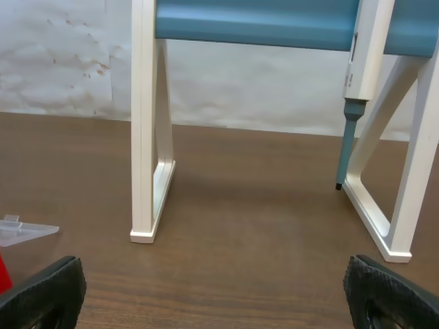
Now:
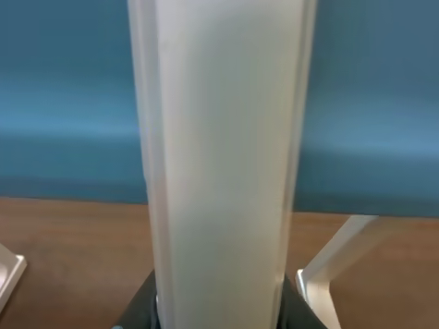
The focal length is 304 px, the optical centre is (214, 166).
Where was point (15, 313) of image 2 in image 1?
[178, 182]
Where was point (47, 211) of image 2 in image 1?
[175, 144]
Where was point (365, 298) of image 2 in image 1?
[387, 189]
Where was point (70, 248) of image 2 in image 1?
[198, 160]
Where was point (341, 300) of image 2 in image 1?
[372, 189]
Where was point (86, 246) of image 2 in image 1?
[207, 160]
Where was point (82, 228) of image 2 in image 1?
[201, 152]
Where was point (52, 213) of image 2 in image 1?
[179, 146]
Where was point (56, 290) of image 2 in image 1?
[198, 175]
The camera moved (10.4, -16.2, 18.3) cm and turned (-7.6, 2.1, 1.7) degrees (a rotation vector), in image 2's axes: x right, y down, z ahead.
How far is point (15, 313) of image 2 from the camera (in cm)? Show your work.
Match in image 1: (178, 182)
Lens distortion: small
Corrected for the turn = (178, 182) rotated by (7.6, -2.1, -1.7) degrees = (166, 143)
Shift in y = 143 − 313 = -170 px
Pixels from centre = 143 − 166 = -23 px
Depth = (focal length × move down − pixels from centre × move ahead) / shift = (304 × (-16.2) − (-23) × 18.3) / (-170) = (-4924.8 − (-420.9)) / (-170) = -4503.9 / (-170) = 26.5 cm
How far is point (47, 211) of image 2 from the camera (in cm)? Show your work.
Match in image 1: (175, 144)
Lens distortion: small
Corrected for the turn = (175, 144) rotated by (7.6, -2.1, -1.7) degrees = (162, 104)
Shift in x = 162 − 47 = 115 px
Pixels from centre = 162 − 214 = -52 px
Depth = (focal length × move right − pixels from centre × move ahead) / shift = (304 × 10.4 − (-52) × 18.3) / 115 = (3161.6 − (-951.6)) / 115 = 4113.2 / 115 = 35.8 cm
